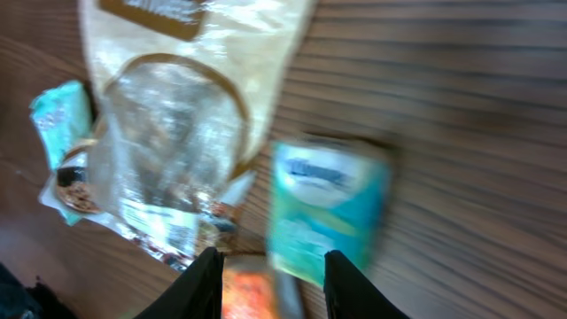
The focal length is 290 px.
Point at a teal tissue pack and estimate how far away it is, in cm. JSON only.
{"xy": [331, 176], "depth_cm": 12.6}
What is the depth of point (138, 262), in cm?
28.4
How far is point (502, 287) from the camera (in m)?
0.130
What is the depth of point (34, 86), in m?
0.298
